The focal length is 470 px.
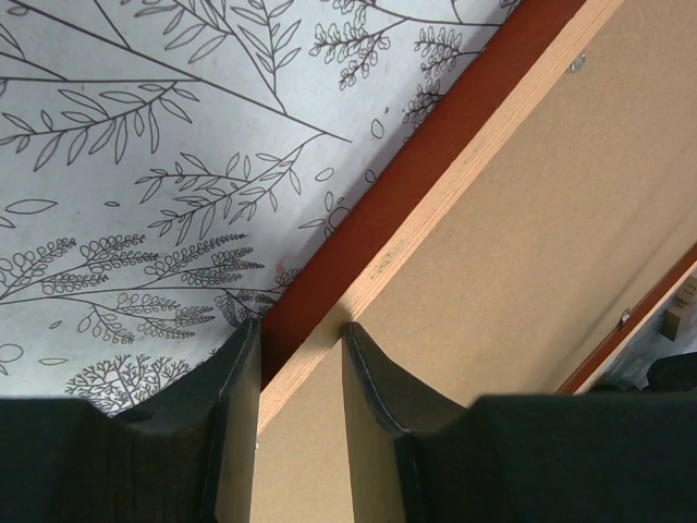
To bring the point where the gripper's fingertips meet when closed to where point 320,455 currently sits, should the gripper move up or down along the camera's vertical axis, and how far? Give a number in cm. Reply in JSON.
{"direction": "down", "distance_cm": 6.7}

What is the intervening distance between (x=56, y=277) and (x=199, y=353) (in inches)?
2.06

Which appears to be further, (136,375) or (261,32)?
(136,375)

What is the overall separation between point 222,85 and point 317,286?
0.215ft

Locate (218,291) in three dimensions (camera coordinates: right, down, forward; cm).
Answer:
(-3.9, 0.9, 13.6)

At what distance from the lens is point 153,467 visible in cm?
4.5

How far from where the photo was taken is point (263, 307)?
0.150m

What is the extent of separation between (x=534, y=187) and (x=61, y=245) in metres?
0.174

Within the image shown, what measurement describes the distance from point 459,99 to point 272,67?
6.2 cm

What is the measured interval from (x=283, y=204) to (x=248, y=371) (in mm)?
54

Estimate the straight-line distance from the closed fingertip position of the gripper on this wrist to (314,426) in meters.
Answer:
0.065

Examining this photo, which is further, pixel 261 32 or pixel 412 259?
pixel 412 259

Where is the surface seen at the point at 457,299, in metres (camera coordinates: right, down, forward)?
(0.048, 0.017, 0.211)

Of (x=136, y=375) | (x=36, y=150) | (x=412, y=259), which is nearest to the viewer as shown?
(x=36, y=150)

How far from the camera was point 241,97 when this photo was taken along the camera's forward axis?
10.9 centimetres

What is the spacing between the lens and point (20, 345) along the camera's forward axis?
0.107 m

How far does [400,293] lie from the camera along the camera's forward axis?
0.181 meters

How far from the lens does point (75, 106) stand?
3.49 inches

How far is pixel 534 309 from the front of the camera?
274 mm

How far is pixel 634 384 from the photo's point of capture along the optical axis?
56.5 cm

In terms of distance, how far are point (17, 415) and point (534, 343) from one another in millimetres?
310

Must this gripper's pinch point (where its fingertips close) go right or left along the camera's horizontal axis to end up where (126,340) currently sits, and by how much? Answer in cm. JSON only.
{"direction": "left", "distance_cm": 4.8}

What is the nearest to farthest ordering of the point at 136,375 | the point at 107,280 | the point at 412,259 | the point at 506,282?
the point at 107,280, the point at 136,375, the point at 412,259, the point at 506,282

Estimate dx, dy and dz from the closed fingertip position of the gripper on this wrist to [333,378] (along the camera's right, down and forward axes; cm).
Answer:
(0.8, 2.5, 3.2)

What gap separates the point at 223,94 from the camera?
10.6cm

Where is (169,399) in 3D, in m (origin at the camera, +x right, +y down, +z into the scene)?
(-0.032, 0.024, 0.079)

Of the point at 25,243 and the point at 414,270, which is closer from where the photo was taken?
the point at 25,243
